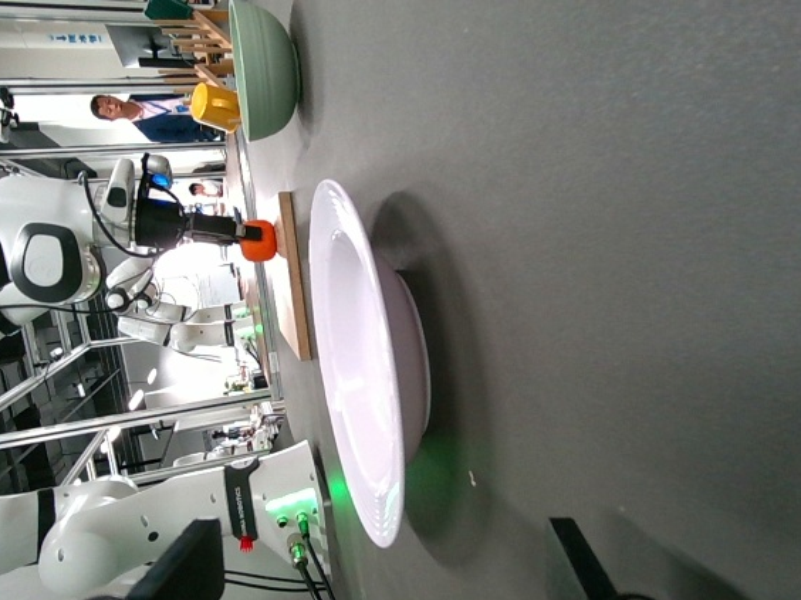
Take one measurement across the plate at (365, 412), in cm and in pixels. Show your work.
Real size ≈ 16.1 cm
Edges: (348, 195), (398, 529)
Size in pixels = √((398 - 348)² + (529 - 195)²) = 338 px
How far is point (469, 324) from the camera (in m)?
0.236
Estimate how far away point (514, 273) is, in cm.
19.3
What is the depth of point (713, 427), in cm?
12.0
